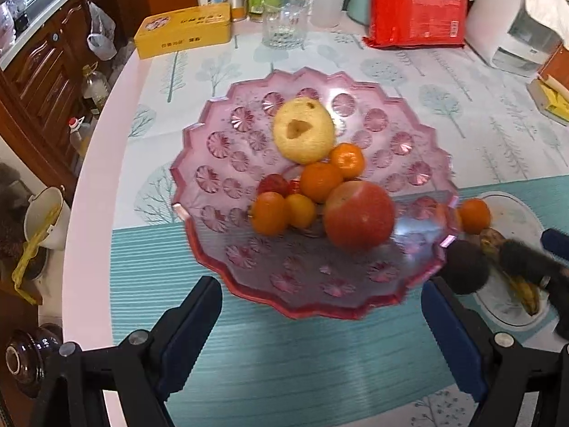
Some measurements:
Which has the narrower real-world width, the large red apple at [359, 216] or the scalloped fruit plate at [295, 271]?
large red apple
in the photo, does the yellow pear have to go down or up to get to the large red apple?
down
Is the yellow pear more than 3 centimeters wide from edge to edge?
yes
